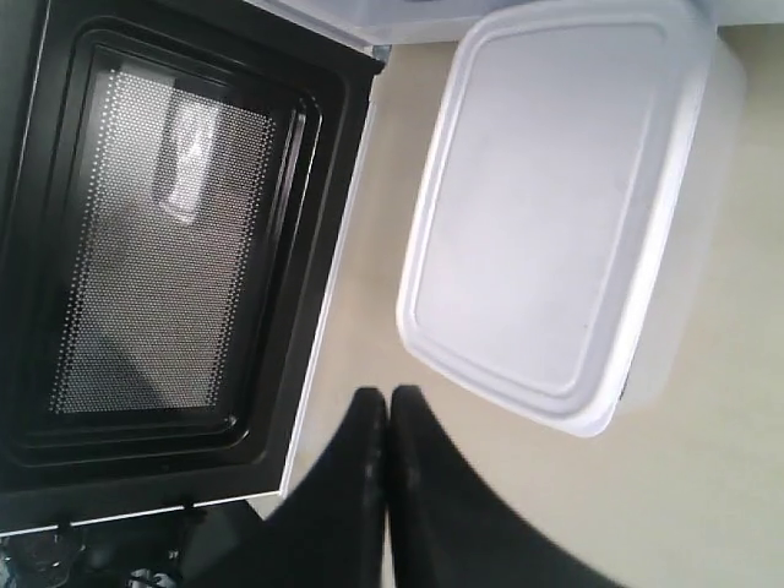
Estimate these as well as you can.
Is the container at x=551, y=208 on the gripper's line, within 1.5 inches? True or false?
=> False.
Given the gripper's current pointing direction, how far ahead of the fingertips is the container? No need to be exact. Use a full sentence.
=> Along the tool axis, the container sits beyond the tool tip by 6 inches.
